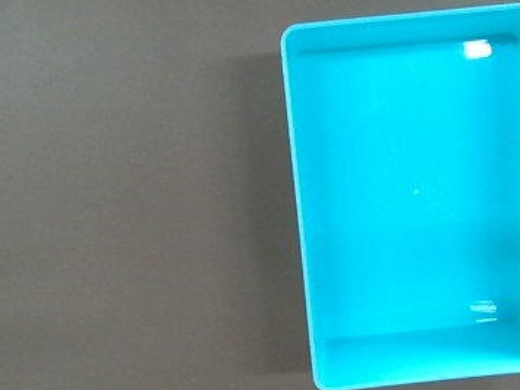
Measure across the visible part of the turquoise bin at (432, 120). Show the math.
Physical span ≈ 31.9 cm
Edges: (427, 12), (462, 377)
Span in pixels = √((462 − 427)² + (377 − 12)²) = 367 px
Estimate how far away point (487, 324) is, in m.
0.609
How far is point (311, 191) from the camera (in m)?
0.581
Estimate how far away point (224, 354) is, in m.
0.616
